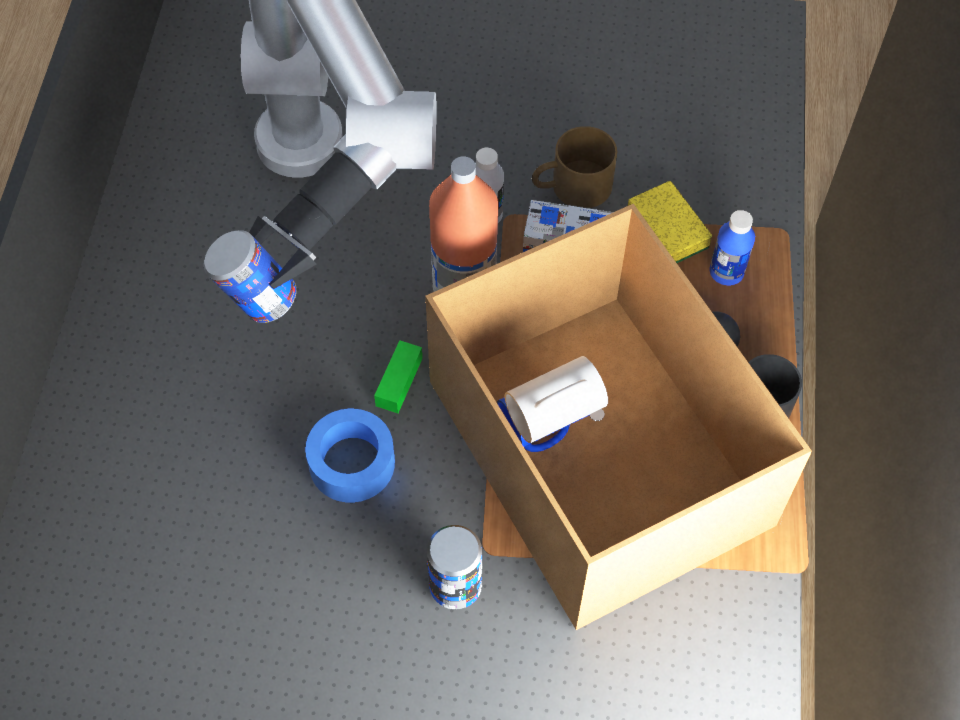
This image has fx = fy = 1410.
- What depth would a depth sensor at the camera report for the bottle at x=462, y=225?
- around 1.77 meters
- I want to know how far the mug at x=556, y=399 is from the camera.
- around 1.70 meters
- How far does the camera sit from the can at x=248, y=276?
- around 1.74 meters
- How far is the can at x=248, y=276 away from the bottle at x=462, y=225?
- around 0.27 meters
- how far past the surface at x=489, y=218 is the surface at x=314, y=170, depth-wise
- around 0.31 meters
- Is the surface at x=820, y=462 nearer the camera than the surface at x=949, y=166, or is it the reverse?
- the surface at x=949, y=166
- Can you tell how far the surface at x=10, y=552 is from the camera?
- around 1.81 meters
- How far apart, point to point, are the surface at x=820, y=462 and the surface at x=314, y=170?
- around 1.05 meters
